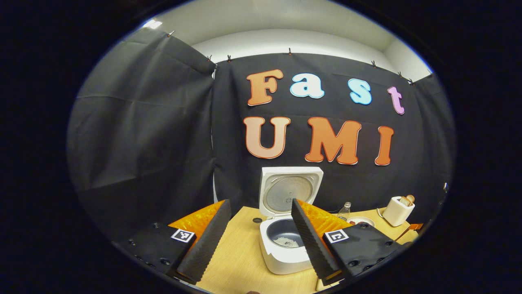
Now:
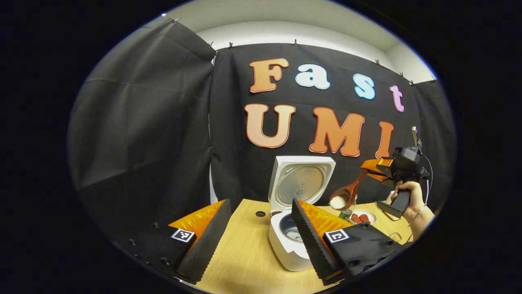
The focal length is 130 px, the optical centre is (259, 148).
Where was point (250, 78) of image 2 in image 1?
[248, 91]
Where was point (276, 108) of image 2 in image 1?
[272, 120]
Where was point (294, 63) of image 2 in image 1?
[289, 74]
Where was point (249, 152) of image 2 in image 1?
[249, 162]
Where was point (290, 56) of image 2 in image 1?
[284, 66]
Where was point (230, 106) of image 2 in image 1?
[230, 119]
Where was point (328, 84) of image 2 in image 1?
[322, 92]
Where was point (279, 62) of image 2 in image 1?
[274, 74]
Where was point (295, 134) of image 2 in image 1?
[291, 144]
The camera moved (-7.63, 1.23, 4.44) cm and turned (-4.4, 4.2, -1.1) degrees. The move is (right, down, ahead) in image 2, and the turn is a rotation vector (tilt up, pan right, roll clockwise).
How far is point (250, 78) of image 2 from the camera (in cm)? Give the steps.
Same point in image 1: (248, 91)
Lens distortion: too large to triangulate
Depth by eye ≈ 80.3 cm
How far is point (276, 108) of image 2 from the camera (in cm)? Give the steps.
Same point in image 1: (272, 120)
Lens distortion: too large to triangulate
Depth by eye ≈ 78.6 cm
